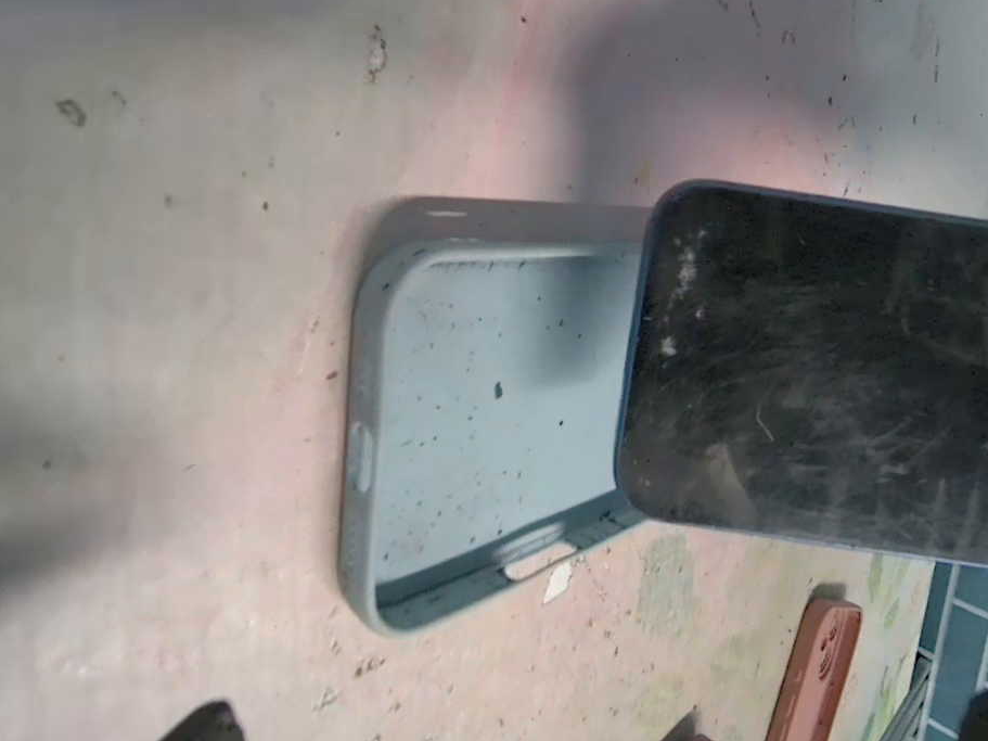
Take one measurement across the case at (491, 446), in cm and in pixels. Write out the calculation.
Actual size ≈ 8.4 cm
Endpoints: (488, 597), (497, 202)
Size in pixels = sqrt((497 - 488)^2 + (597 - 202)^2) = 395 px
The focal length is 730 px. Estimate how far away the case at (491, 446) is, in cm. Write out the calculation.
Depth = focal length * actual size / size in pixels = 730 * 8.4 / 395 = 15.5 cm
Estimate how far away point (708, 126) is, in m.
0.214
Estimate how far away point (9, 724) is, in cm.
10.3
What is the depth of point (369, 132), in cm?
12.8
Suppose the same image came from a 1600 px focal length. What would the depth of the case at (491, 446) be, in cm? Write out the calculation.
Depth = focal length * actual size / size in pixels = 1600 * 8.4 / 395 = 34.0 cm
